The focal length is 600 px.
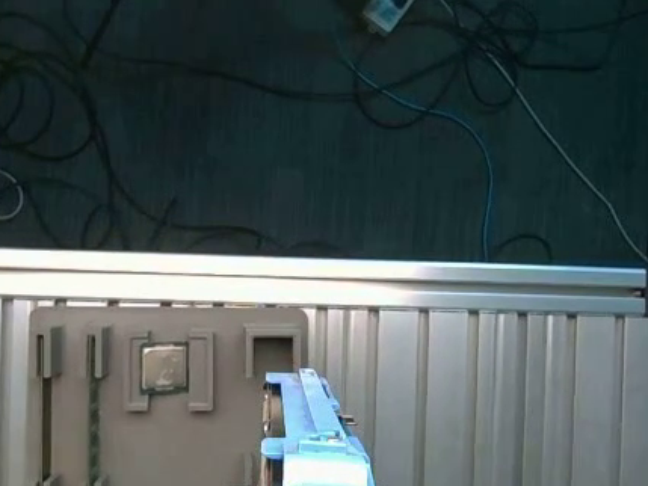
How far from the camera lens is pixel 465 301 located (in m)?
0.475

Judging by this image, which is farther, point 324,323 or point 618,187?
point 618,187

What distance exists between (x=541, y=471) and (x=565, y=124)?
3.568 feet

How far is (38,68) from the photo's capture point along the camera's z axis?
1.264 metres

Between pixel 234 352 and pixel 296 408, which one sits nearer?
pixel 296 408

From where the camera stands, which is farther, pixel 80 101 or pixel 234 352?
pixel 80 101

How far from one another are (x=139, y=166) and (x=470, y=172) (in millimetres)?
725

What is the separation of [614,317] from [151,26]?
1139 mm

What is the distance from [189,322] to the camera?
1.434 ft

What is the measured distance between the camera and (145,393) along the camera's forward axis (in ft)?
1.387

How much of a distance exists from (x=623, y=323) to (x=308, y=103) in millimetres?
958

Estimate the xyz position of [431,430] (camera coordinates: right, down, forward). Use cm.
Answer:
(8.3, 14.7, 46.5)

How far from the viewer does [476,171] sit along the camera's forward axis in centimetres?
136.6

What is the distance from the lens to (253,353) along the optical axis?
416 mm

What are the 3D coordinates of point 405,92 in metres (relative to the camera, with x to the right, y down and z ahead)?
(0.178, -0.330, 1.359)

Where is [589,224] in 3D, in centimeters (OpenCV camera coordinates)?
(59.5, -4.0, 138.9)

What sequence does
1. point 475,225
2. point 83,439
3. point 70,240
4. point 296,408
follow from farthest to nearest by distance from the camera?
point 475,225
point 70,240
point 83,439
point 296,408

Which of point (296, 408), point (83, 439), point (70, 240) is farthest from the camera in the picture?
point (70, 240)

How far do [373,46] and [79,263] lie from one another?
1.060 m

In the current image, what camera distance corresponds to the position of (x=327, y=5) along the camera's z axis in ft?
4.417

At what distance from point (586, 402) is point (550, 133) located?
3.362 feet

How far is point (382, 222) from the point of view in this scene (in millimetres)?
1332

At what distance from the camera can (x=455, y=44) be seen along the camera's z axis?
1.378 meters
